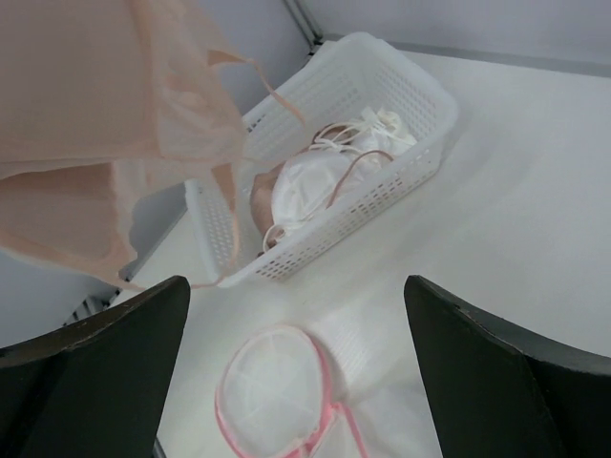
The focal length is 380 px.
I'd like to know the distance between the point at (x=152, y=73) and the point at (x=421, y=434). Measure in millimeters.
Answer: ~333 millimeters
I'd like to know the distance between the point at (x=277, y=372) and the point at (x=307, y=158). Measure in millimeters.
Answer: ~272 millimeters
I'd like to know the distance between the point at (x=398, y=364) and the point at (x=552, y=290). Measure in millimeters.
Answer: ~168 millimeters
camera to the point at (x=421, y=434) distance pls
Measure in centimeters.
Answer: It's roughly 31.2 centimeters from the lens.
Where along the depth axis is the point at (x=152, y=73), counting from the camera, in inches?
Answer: It's roughly 8.0 inches from the lens.
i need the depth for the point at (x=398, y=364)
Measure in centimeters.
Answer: Around 39.8 centimeters.
